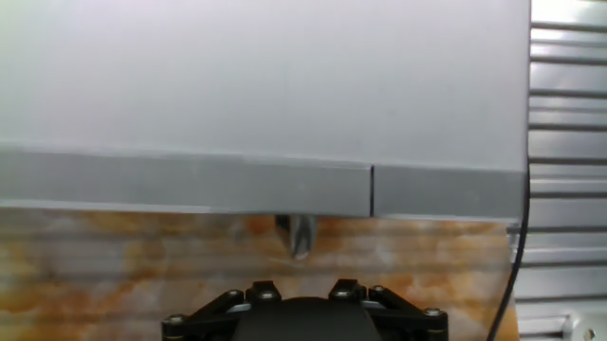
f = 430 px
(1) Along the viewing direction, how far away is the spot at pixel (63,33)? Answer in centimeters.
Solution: 18.2 cm
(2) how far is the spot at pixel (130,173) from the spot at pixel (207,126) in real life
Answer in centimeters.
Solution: 3.9 cm
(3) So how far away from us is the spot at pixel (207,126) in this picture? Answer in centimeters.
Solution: 19.1 cm
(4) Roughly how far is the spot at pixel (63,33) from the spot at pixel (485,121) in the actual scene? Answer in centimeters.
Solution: 19.6 cm
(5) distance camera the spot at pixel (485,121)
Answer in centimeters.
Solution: 21.0 cm
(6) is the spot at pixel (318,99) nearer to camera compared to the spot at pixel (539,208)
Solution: yep
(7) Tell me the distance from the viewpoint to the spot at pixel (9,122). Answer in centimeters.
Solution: 17.8 cm
